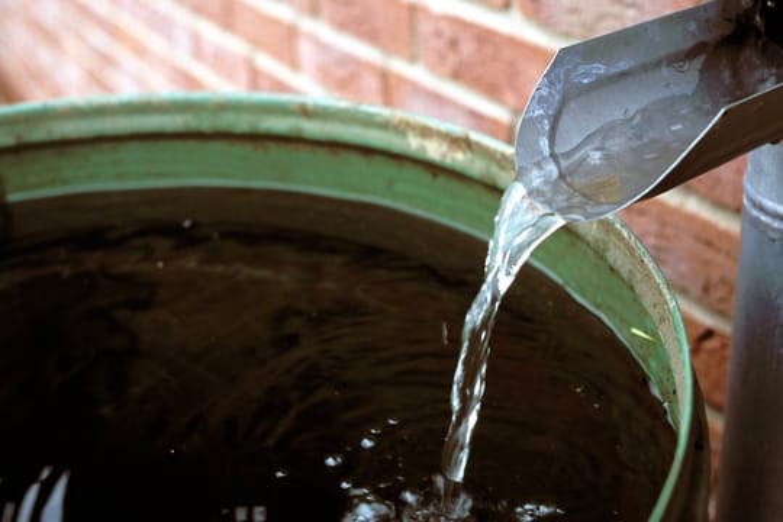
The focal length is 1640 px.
<question>How far back from the lens is the red brick at pixel column 480, row 57, in metres? Answer in a sentence.</question>
<answer>The red brick at pixel column 480, row 57 appears at a camera distance of 2.18 m.</answer>
